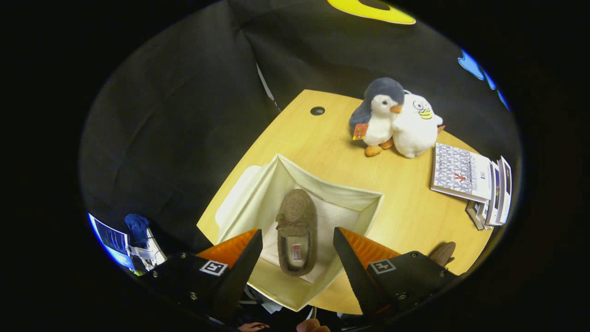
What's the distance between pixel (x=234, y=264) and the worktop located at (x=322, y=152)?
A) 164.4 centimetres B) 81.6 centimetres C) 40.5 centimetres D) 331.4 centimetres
C
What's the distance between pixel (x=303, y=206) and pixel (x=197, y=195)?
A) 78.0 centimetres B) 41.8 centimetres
A
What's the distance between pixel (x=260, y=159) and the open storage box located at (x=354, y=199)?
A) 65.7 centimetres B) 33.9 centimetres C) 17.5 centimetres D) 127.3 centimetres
B
